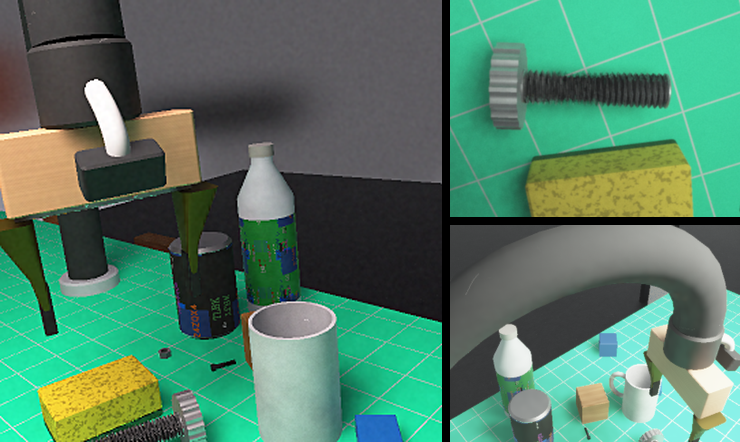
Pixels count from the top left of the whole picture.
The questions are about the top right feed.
(1) how far apart the bolt near (547, 88) and the sponge near (612, 203)
a: 16 centimetres b: 33 centimetres c: 8 centimetres d: 4 centimetres
Solution: c: 8 centimetres
(2) What's the z-distance of the point at (644, 135) from the camera?
a: 36 centimetres b: 26 centimetres
Solution: b: 26 centimetres
(3) Say the depth of the bolt near (547, 88).
a: 21 centimetres b: 35 centimetres
Solution: a: 21 centimetres
(4) please estimate depth for the sponge near (612, 203)
a: 23 centimetres b: 9 centimetres c: 36 centimetres d: 14 centimetres
Solution: a: 23 centimetres
(5) what depth is the point at (450, 106) at
a: 42 centimetres b: 14 centimetres c: 72 centimetres d: 24 centimetres
Solution: d: 24 centimetres
(6) Guess how far the point at (716, 216) is from the lens.
a: 285 centimetres b: 60 centimetres c: 28 centimetres d: 131 centimetres
Solution: c: 28 centimetres
(7) How much distance separates the camera from the point at (620, 92)?
a: 11 centimetres b: 21 centimetres
Solution: b: 21 centimetres
(8) Find the depth of the point at (639, 215).
a: 23 centimetres b: 11 centimetres
Solution: a: 23 centimetres
